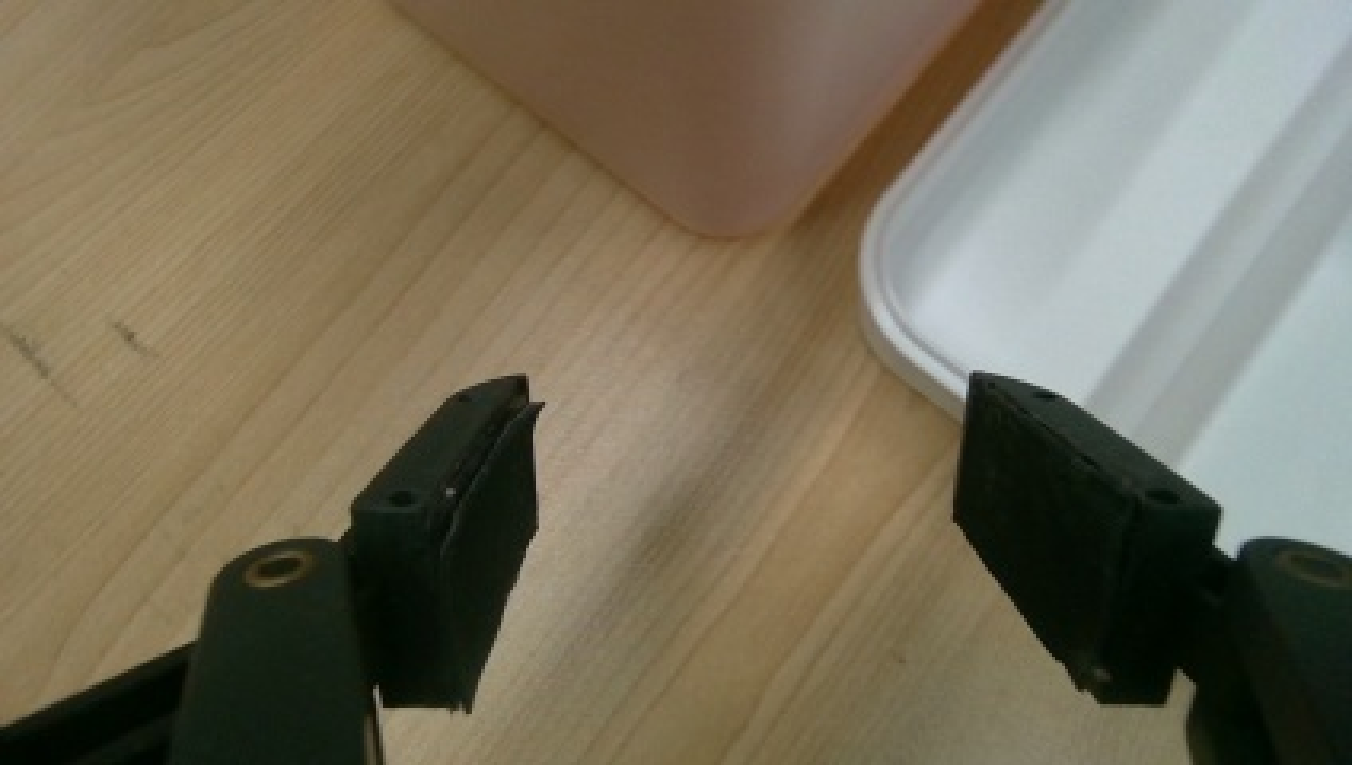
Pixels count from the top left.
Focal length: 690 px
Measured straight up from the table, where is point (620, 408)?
It's 0 mm up.
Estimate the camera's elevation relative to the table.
The camera is at 165 mm.
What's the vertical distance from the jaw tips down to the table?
I'd estimate 53 mm.
